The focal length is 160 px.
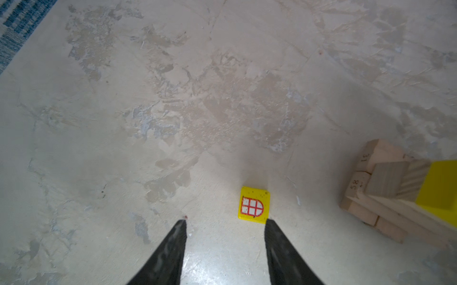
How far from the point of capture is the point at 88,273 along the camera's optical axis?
0.18m

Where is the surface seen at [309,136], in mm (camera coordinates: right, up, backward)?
(95, 4, -182)

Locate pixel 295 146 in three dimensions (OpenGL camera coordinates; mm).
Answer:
(79, -6, -182)

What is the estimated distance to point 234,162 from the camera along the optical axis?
0.613 feet

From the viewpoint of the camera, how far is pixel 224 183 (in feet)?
0.60

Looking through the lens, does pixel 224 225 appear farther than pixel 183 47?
No

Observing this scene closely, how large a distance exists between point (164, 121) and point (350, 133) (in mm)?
218

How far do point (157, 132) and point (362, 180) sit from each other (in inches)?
8.72

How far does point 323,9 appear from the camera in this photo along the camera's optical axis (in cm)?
20.7

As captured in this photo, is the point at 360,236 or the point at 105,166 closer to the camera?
the point at 360,236

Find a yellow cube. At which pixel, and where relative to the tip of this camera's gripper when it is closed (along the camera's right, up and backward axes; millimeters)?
(254,205), offset (29, -10, -64)

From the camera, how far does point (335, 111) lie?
184 mm

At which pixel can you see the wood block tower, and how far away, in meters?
(385,182), 0.124 meters

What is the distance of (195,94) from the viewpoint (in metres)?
0.21

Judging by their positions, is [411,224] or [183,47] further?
[183,47]

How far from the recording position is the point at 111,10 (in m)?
0.25

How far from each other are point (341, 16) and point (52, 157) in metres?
0.41

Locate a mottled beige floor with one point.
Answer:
[124, 147]

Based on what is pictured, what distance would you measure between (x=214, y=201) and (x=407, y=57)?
270 mm

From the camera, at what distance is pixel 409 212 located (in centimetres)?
11.5
